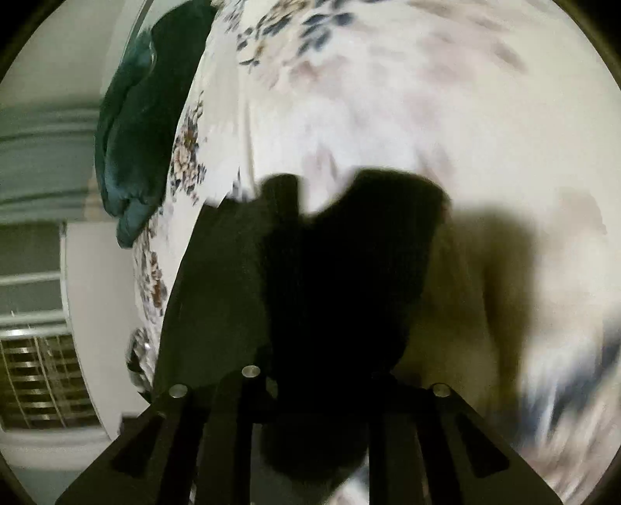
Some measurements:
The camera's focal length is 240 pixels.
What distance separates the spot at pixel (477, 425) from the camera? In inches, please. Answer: about 1.8 in
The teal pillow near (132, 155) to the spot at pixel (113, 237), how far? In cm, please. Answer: about 109.3 cm
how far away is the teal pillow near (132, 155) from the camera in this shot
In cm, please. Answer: about 36.2 cm
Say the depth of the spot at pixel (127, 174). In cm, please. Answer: about 36.7 cm
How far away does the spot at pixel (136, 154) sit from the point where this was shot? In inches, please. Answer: about 14.6 in
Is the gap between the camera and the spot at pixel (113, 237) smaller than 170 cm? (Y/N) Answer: Y
